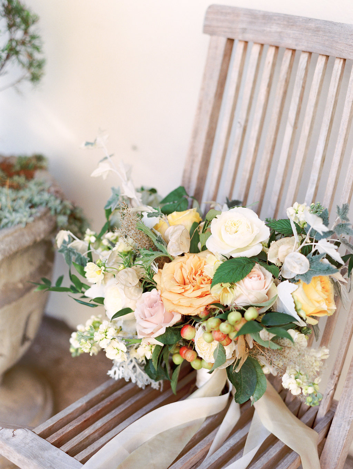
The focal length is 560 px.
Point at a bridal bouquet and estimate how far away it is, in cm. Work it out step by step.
Position in the image: (207, 287)
Opposite edges: (45, 280), (345, 299)
Apparent size = √((345 - 45)² + (299 - 280)²) = 301 px
Physical size ≈ 40.7 cm
Depth = focal length · physical size / apparent size = 560 · 40.7 / 301 = 75.7 cm
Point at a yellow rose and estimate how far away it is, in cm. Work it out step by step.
Position in the image: (185, 285)
Opposite edges: (183, 255), (188, 315)
Apparent size = √((188 - 183)² + (315 - 255)²) = 60 px
Physical size ≈ 7.9 cm
Depth = focal length · physical size / apparent size = 560 · 7.9 / 60 = 73.7 cm
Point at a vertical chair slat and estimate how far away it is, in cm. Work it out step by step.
Position in the image: (273, 126)
Opposite edges: (256, 212), (290, 49)
Apparent size = √((290 - 256)² + (212 - 49)²) = 167 px
Physical size ≈ 27.5 cm
Depth = focal length · physical size / apparent size = 560 · 27.5 / 167 = 92.2 cm
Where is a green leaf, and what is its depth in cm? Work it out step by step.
Position in the image: (243, 380)
Opposite edges: (242, 403), (248, 356)
Apparent size = √((248 - 242)² + (403 - 356)²) = 47 px
Physical size ≈ 6.4 cm
Depth = focal length · physical size / apparent size = 560 · 6.4 / 47 = 76.3 cm
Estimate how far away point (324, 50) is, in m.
0.845
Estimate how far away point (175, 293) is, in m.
0.737
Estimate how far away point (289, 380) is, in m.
0.708
